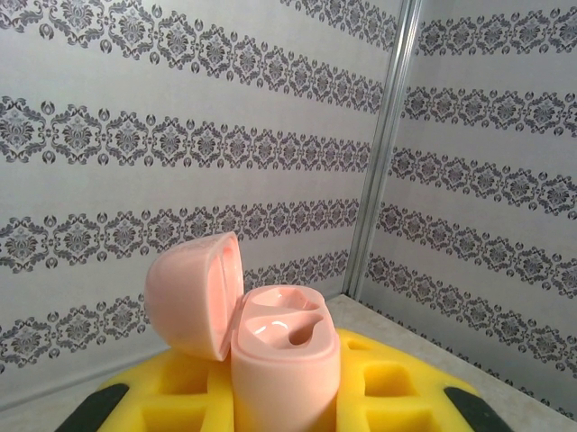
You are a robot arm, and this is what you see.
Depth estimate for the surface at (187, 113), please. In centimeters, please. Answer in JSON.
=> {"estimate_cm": 51.1}
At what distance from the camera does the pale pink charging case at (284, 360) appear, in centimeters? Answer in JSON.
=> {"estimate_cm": 5.7}
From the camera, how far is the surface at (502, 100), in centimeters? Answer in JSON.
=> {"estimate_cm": 65.9}
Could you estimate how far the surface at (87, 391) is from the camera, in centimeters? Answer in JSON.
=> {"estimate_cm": 47.6}
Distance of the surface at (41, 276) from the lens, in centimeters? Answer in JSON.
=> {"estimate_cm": 44.2}
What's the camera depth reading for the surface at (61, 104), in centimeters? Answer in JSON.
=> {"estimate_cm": 40.5}
